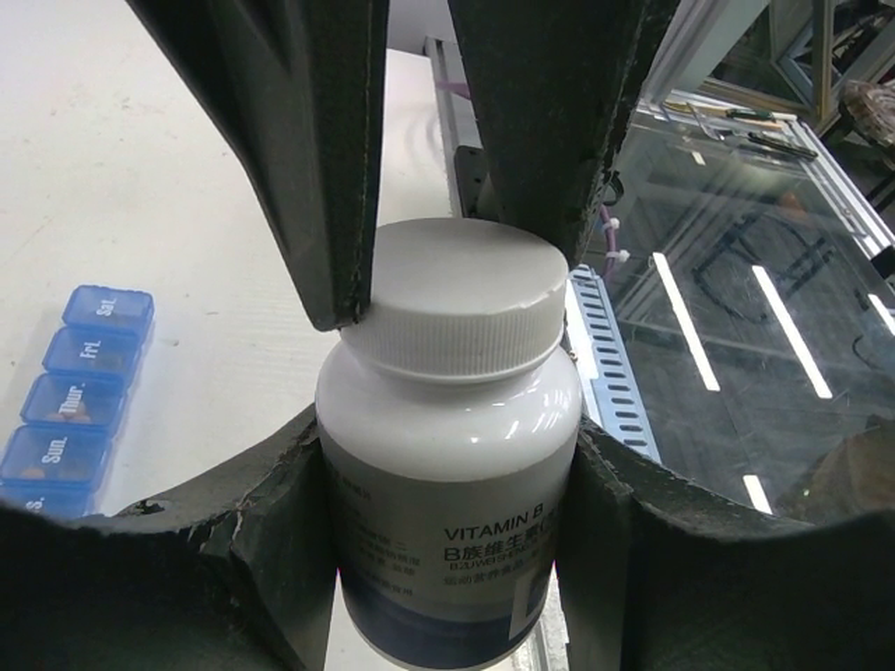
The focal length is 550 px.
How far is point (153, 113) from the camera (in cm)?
42.6
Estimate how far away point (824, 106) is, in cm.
222.2
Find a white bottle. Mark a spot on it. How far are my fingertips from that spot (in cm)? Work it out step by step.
Where the fingertips would meet: pixel (448, 407), depth: about 14.9 cm
White bottle: pixel (449, 394), depth: about 8.5 cm
Forward = object depth - fingertip depth = 8.5 - 14.9 = -6.4 cm
Right of the fingertips: about 0.0 cm
Down from the fingertips: about -1.0 cm
Straight-line distance = sqrt(forward^2 + right^2 + down^2) = sqrt((-6.4)^2 + 0.0^2 + (-1.0)^2) = 6.5 cm
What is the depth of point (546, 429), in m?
0.090
